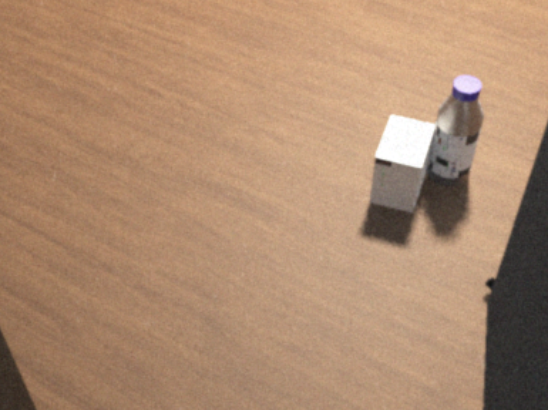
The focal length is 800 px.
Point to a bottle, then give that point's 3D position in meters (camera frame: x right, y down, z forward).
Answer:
(456, 134), at (0.206, -0.080, 0.911)

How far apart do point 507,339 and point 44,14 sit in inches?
35.64

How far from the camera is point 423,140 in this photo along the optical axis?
3.009ft

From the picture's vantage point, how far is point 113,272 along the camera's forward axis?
34.85 inches

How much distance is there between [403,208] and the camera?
94.4 centimetres

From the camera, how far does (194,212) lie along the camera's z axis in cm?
94.5

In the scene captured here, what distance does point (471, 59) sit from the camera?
1140 millimetres

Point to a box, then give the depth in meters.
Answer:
(402, 164), 0.894 meters

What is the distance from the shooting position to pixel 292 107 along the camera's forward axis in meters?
1.072

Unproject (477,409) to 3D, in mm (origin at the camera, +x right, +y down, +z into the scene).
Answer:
(194, 195, 777)

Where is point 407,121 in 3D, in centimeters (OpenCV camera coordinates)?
(15.6, -9.8, 93.8)

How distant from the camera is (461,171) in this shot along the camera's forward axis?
0.956 meters

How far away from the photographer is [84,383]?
31.20 inches
